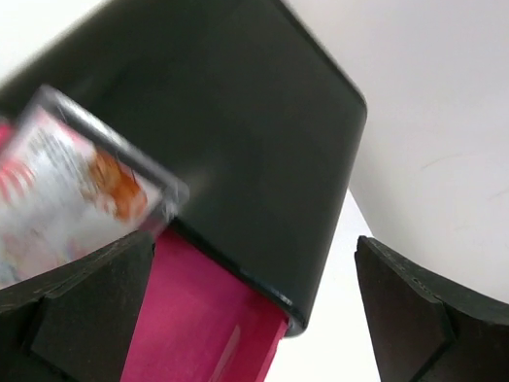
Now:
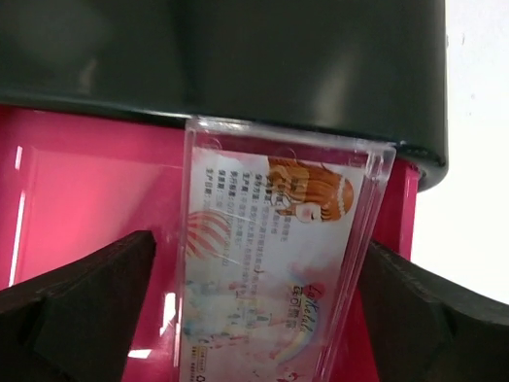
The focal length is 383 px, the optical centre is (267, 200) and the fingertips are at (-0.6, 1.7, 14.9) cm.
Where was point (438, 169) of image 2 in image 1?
[298, 328]
